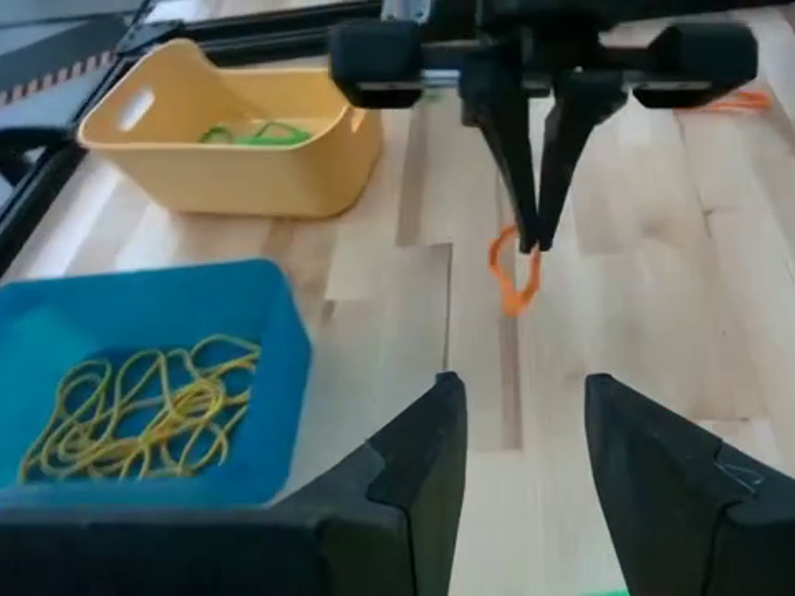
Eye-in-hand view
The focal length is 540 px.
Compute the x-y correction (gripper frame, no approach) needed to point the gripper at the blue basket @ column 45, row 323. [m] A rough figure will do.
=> Move the gripper 0.28 meters left and 0.07 meters down.
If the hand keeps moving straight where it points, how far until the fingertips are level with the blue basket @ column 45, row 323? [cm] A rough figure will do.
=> 21 centimeters forward.
